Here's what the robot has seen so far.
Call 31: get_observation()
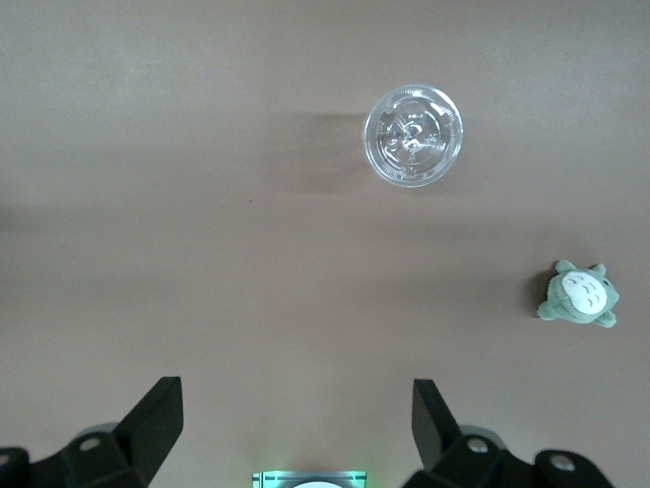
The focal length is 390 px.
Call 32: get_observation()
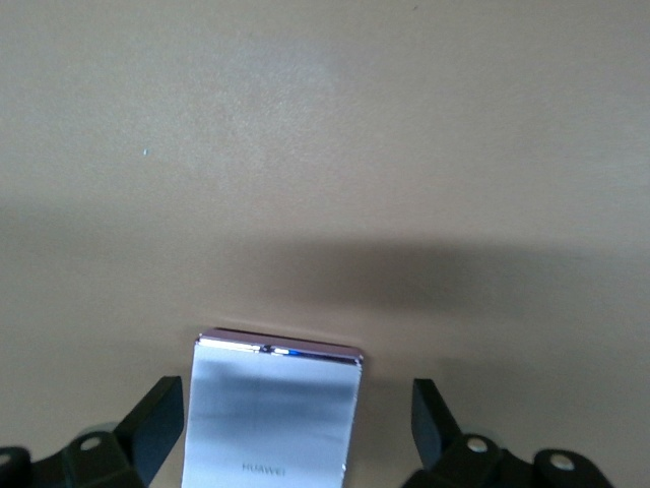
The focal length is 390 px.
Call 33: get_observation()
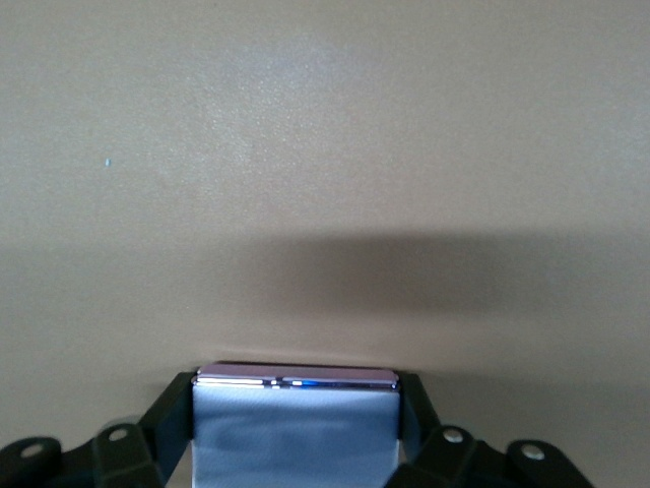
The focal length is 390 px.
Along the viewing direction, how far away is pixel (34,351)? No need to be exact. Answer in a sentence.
From where the picture was taken, pixel (34,351) is about 15 cm away.

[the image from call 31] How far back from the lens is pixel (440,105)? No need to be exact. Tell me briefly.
The image puts pixel (440,105) at a depth of 38 cm.

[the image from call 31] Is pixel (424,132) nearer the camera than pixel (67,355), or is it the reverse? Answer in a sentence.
Comparing how far pixel (424,132) and pixel (67,355) are from the camera, the nearer is pixel (424,132).

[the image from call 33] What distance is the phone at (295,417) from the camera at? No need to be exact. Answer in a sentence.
Judging by eye, the phone at (295,417) is 13 cm from the camera.

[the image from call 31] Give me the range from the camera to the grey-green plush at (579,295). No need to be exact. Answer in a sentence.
In camera coordinates, the grey-green plush at (579,295) has a depth of 53 cm.

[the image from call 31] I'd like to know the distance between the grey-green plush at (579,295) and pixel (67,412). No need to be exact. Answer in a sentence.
Going straight from the grey-green plush at (579,295) to pixel (67,412) covers 78 cm.

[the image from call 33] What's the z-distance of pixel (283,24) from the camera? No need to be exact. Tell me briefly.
Along the camera's viewing axis, pixel (283,24) is 14 cm out.

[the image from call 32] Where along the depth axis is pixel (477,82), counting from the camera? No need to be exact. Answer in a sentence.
Seen from the camera, pixel (477,82) lies at a depth of 16 cm.

